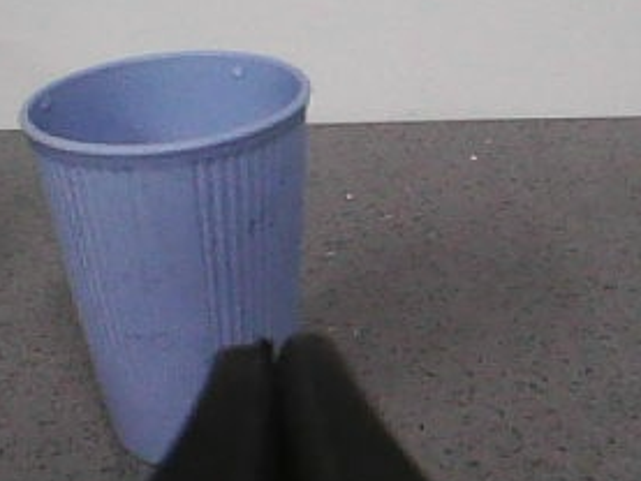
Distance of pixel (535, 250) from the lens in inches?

18.6

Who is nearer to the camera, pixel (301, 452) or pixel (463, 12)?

pixel (301, 452)

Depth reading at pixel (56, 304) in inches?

17.6

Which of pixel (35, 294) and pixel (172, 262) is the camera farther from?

pixel (35, 294)

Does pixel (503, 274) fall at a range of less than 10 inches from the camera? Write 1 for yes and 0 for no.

0

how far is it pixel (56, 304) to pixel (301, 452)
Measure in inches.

14.6

